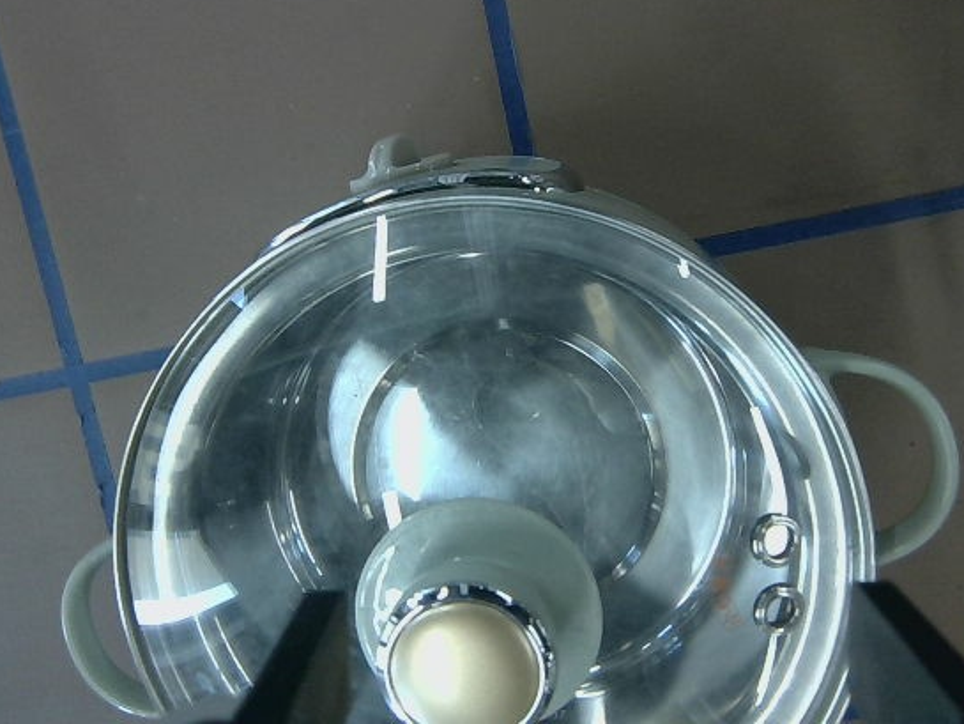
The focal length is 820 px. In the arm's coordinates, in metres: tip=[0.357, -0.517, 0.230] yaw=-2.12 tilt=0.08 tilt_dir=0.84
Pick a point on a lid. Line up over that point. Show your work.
Lid: at (520, 347)
Where the gripper would land: (597, 420)
Error right in the picture: about -0.028 m
Error up in the picture: about 0.029 m
Picture right, in the arm's axes = (cos(yaw), sin(yaw)) = (cos(-2.12), sin(-2.12)) = (-0.522, -0.853)
Picture up, in the arm's axes = (-sin(yaw), cos(yaw)) = (0.853, -0.522)
Move = error right * picture right + error up * picture up = -0.028 * (-0.522, -0.853) + 0.029 * (0.853, -0.522) = (0.039, 0.009) m
Target = tip + move = (0.357, -0.517) + (0.039, 0.009) = (0.396, -0.508) m
Distance to move = sqrt(0.039^2 + 0.009^2) = 0.040 m
Lined up to begin with (within 0.02 m)? 0.040 >= 0.02, so no
